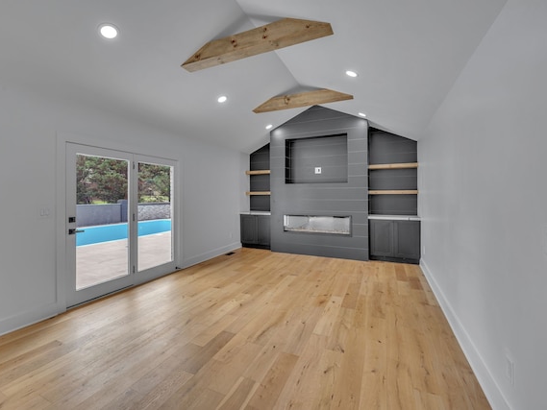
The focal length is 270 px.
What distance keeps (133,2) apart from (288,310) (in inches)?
131

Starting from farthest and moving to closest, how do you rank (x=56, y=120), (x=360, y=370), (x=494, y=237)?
1. (x=56, y=120)
2. (x=360, y=370)
3. (x=494, y=237)

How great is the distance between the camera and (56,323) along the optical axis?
2717 mm

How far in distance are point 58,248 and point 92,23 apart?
2.32 meters

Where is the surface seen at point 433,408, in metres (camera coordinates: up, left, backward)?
(-1.24, -0.97, -1.68)

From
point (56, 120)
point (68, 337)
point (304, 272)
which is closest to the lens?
point (68, 337)

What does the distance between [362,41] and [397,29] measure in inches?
15.3

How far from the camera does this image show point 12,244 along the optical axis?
256cm

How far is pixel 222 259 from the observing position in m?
5.50

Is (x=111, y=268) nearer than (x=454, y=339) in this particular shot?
No

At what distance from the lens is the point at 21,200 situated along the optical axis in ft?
8.59

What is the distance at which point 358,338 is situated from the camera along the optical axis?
2517 mm

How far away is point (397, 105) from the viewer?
377cm

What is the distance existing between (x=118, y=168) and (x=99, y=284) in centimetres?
156

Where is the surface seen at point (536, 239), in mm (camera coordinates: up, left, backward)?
(-155, -1175, -1254)

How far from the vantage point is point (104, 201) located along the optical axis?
3.48 metres

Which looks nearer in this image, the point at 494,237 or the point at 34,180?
the point at 494,237

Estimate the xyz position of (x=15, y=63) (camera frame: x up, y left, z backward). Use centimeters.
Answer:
(128, 234, -236)

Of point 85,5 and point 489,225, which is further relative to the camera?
point 85,5

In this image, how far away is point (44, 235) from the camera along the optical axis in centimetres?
281

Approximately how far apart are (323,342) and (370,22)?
2725mm

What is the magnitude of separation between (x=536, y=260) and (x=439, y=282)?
2400 millimetres

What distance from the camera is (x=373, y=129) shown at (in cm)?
575
